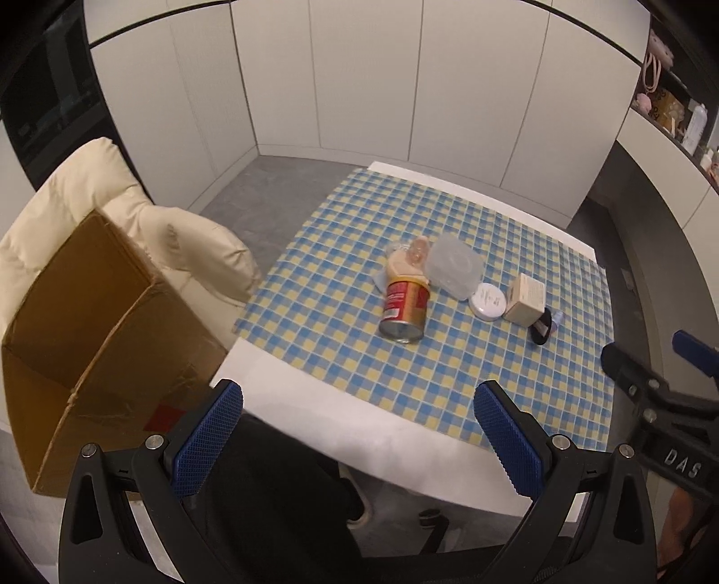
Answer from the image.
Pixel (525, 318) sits 34cm from the camera.
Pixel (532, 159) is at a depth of 92cm.
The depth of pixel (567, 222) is 108cm.
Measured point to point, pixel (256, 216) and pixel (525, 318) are 113cm apart.
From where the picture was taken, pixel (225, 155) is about 118cm away.
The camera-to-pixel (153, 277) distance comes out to 19cm.
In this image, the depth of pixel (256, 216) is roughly 113cm.
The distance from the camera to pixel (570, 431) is 27cm.
